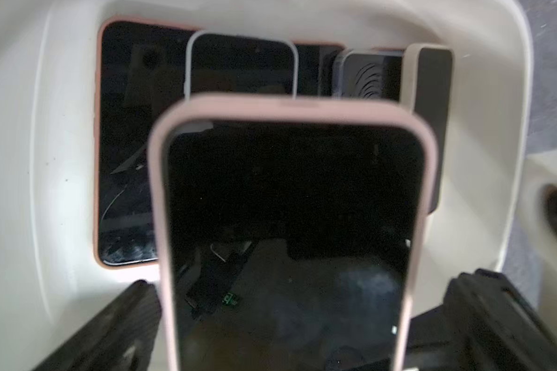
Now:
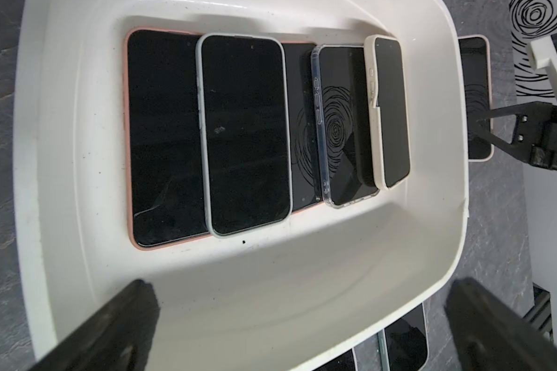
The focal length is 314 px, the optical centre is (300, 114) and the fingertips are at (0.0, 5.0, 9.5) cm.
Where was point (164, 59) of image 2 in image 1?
[147, 57]
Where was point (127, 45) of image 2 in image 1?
[101, 38]
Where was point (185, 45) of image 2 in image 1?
[174, 41]
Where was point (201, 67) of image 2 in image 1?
[190, 71]
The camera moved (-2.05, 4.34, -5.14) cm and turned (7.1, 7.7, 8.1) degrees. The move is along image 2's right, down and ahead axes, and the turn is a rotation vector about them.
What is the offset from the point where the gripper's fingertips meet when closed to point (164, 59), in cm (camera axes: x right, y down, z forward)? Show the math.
Match in image 1: (147, 57)
Lens distortion: small
Without the rotation = (147, 57) rotated by (-7.1, -7.7, -8.1) degrees = (89, 120)
Disparity in x = 89 − 164 = -75 px
Pixels from centre = 89 − 300 = -211 px
Depth = (focal length × move right − pixels from centre × move ahead) ÷ disparity = (314 × (-2.05) − (-211) × (-5.14)) ÷ (-75) = (-643.7 − 1084.54) ÷ (-75) = -1728.24 ÷ (-75) = 23.0 cm
Right of the camera ≈ -9.9 cm
Down from the camera ≈ -3.7 cm
From the fingertips = (right, down, depth) − fingertips = (-9.9, -3.7, 23.0) − (0.0, 5.0, 9.5) = (-9.9, -8.7, 13.5) cm
If I closed now, would that point be between the fingertips? no
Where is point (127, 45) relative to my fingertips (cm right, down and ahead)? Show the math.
Match in image 1: (101, 38)
Lens distortion: small
Without the rotation = (101, 38) rotated by (-7.1, -7.7, -8.1) degrees = (33, 107)
Disparity in x = 33 − 127 = -94 px
Pixels from centre = 33 − 300 = -267 px
Depth = (focal length × move right − pixels from centre × move ahead) ÷ disparity = (314 × (-2.05) − (-267) × (-5.14)) ÷ (-94) = (-643.7 − 1372.38) ÷ (-94) = -2016.08 ÷ (-94) = 21.4 cm
Right of the camera ≈ -11.8 cm
Down from the camera ≈ -4.4 cm
From the fingertips = (right, down, depth) − fingertips = (-11.8, -4.4, 21.4) − (0.0, 5.0, 9.5) = (-11.8, -9.4, 11.9) cm
If I closed now, would that point be between the fingertips? no
